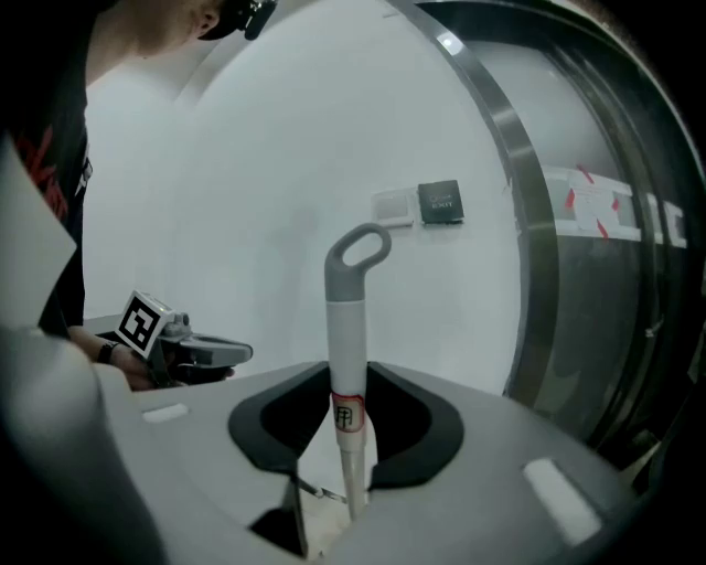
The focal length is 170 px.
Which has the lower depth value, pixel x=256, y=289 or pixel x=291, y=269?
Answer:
Pixel x=291, y=269.
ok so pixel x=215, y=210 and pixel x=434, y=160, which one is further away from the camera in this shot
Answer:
My answer is pixel x=215, y=210.
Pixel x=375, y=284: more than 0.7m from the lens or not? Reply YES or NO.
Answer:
NO.
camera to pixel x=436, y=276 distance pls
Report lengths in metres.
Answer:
Roughly 0.319m.
